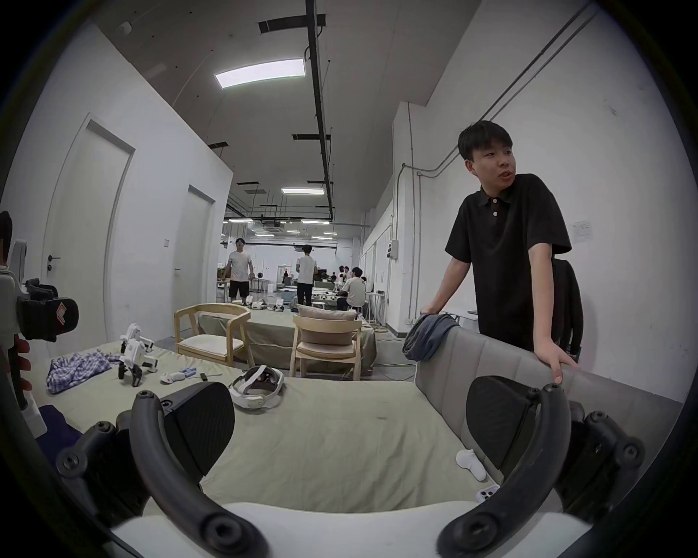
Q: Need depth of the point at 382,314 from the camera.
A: around 481.1 centimetres
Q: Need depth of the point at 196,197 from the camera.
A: around 264.0 centimetres
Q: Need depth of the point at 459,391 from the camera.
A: around 58.2 centimetres
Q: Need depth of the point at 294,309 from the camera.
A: around 308.8 centimetres
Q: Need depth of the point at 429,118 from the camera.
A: around 358.0 centimetres
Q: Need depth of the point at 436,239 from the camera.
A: around 367.5 centimetres
